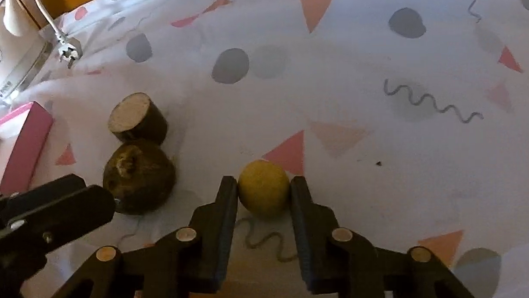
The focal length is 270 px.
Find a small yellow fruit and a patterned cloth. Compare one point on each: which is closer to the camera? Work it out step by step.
Small yellow fruit: pixel (262, 184), depth ~ 10.9 cm
Patterned cloth: pixel (435, 85), depth ~ 13.7 cm
Compare the depths: 10.9 < 13.7
Closer to the camera: small yellow fruit
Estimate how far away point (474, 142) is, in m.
0.110
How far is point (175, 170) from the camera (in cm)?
14.2
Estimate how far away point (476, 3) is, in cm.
14.5
